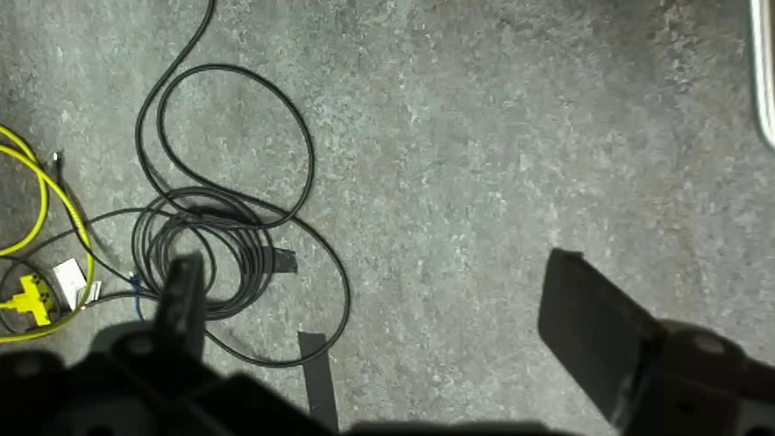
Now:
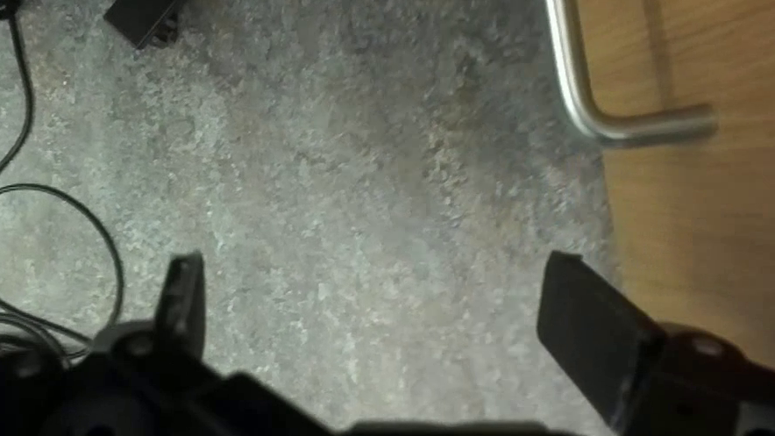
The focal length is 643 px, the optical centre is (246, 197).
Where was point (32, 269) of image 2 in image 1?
[225, 146]
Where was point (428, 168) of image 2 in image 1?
[655, 29]
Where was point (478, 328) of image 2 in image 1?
[700, 198]
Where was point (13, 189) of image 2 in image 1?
[202, 69]
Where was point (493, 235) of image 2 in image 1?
[728, 99]
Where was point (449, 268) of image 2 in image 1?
[670, 136]
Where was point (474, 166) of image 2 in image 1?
[712, 24]
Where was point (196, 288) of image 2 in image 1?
on the gripper
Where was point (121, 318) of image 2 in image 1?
[313, 190]
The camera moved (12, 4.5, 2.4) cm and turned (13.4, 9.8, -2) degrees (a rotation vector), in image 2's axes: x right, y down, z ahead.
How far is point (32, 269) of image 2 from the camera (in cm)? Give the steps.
Same point in image 1: (225, 146)
Lens distortion: small
Corrected for the turn = (225, 146) rotated by (-13.4, -9.8, 2) degrees = (111, 295)
Shift in x = 111 - 32 = 79 px
Pixels from centre = 111 - 246 = -135 px
Depth = (focal length * move right - pixels from centre * move ahead) / shift = (643 * 12 - (-135) * 2.4) / 79 = (7716 - (-324)) / 79 = 8040 / 79 = 101.8 cm
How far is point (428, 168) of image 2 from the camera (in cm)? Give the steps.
Same point in image 1: (655, 29)
Lens distortion: small
Corrected for the turn = (655, 29) rotated by (-13.4, -9.8, 2) degrees = (508, 202)
Shift in x = 508 - 428 = 80 px
Pixels from centre = 508 - 246 = 262 px
Depth = (focal length * move right - pixels from centre * move ahead) / shift = (643 * 12 - 262 * 2.4) / 80 = (7716 - 628.8) / 80 = 7087.2 / 80 = 88.6 cm
